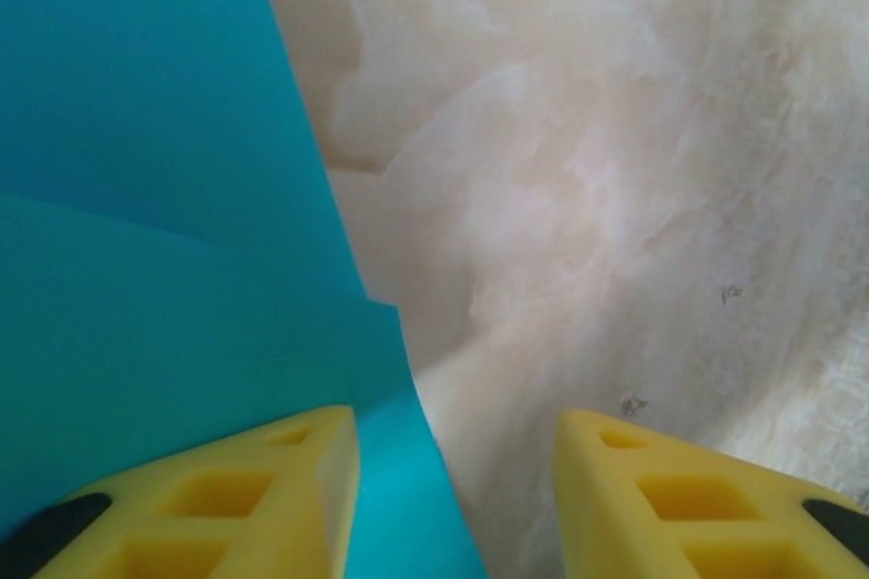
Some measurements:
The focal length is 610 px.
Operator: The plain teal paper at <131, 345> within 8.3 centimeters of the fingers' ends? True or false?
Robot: True
